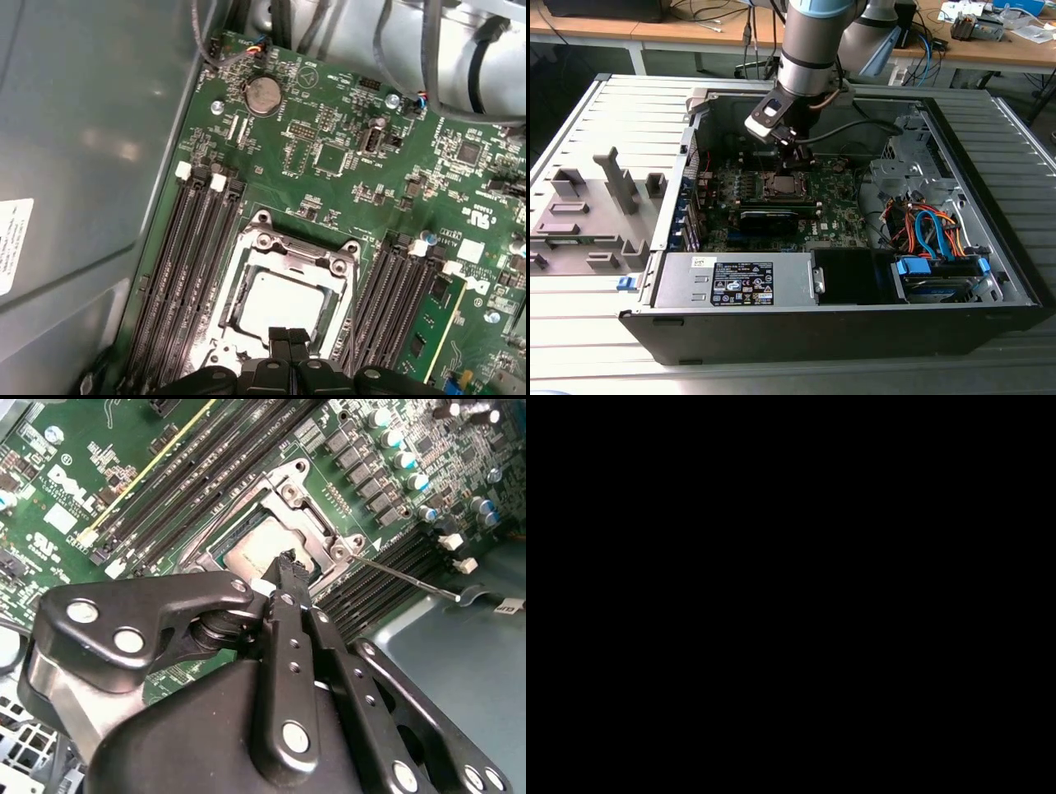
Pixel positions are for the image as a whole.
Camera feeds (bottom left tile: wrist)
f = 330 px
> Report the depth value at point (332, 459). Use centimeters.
About 17.4 cm.
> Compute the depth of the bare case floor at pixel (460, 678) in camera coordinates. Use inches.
Maybe 6.6 in.
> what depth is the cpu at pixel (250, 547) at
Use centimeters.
The depth is 18.4 cm.
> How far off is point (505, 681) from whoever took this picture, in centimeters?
About 15.3 cm from the camera.
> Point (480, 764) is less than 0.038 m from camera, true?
no
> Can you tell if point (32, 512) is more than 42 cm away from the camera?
no
